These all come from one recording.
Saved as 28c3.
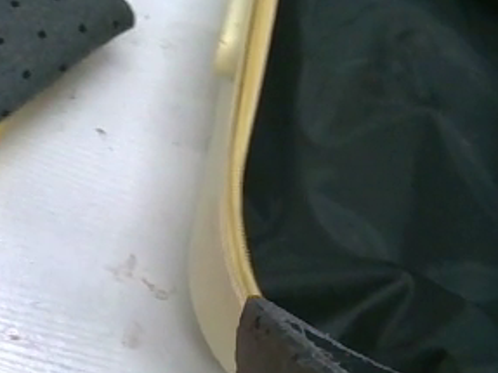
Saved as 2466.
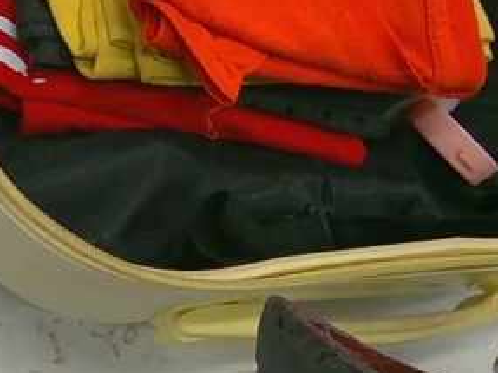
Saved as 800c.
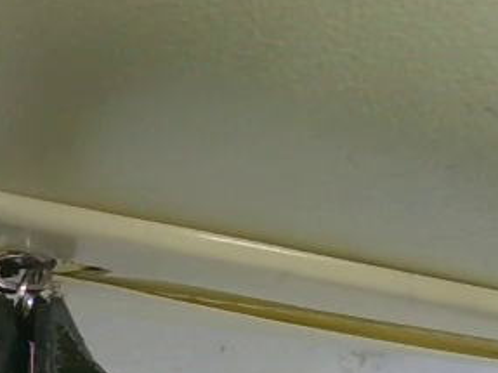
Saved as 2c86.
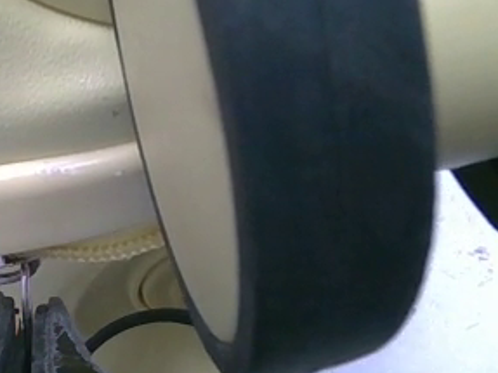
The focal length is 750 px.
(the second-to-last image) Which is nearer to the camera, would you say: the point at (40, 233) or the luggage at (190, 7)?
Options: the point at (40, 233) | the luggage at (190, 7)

the luggage at (190, 7)

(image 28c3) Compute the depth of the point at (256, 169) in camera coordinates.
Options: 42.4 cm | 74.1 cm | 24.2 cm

42.4 cm

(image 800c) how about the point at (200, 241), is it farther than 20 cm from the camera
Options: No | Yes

No

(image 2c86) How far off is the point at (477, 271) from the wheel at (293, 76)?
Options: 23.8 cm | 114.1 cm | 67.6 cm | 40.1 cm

23.8 cm

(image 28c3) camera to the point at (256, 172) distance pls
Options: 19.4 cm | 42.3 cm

42.3 cm

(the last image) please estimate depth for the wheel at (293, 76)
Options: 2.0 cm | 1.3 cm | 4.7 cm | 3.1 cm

4.7 cm

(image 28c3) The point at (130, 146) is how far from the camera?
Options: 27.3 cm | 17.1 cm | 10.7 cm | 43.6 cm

43.6 cm

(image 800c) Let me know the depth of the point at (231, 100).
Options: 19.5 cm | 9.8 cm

9.8 cm

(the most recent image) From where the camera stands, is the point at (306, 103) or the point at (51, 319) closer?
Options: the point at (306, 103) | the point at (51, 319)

the point at (306, 103)

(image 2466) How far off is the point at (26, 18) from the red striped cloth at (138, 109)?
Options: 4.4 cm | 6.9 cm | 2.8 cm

6.9 cm

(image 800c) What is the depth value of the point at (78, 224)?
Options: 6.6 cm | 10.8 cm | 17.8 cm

10.8 cm

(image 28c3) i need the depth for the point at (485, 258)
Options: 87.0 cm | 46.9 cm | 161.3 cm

46.9 cm

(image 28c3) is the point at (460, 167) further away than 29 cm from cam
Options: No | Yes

Yes

